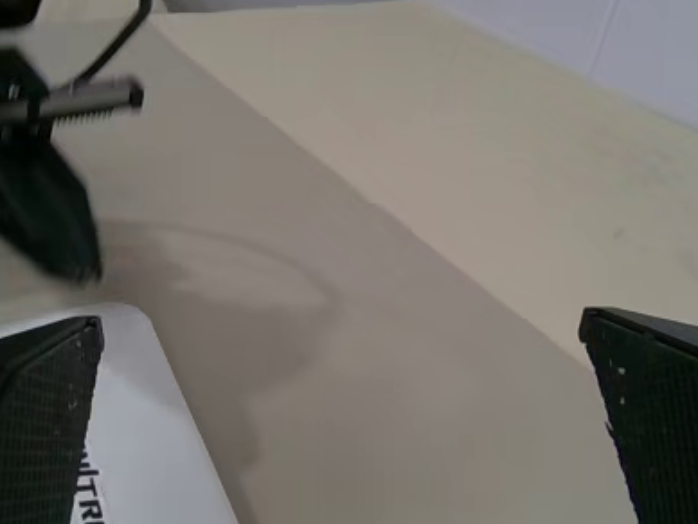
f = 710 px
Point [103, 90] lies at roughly 28.3 cm from the camera.
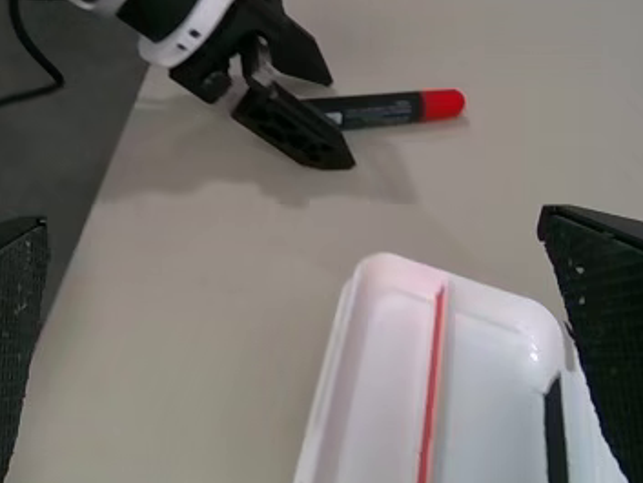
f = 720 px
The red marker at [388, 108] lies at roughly 40.0 cm from the camera.
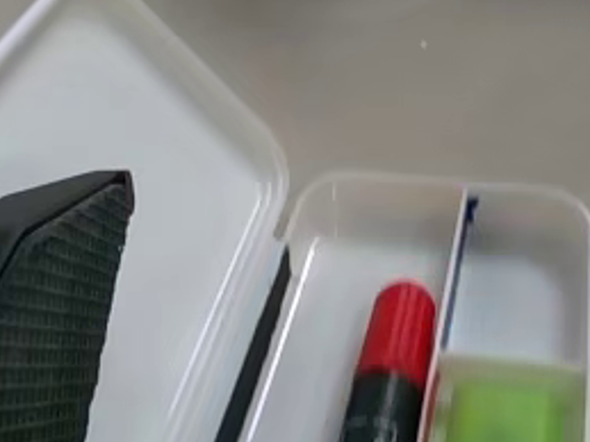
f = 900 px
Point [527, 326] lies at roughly 23.2 cm from the camera.
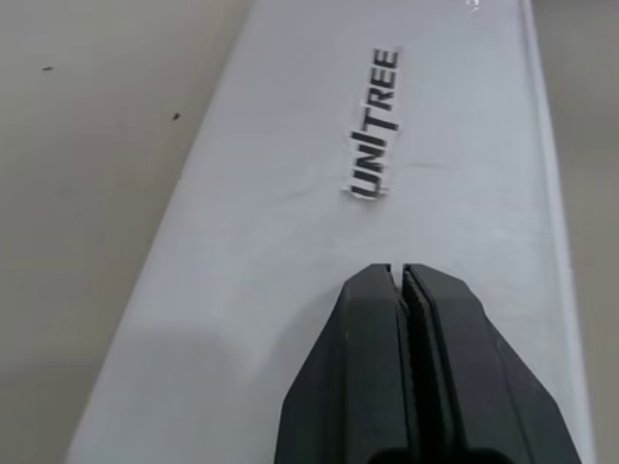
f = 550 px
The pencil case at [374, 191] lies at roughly 11.2 cm from the camera.
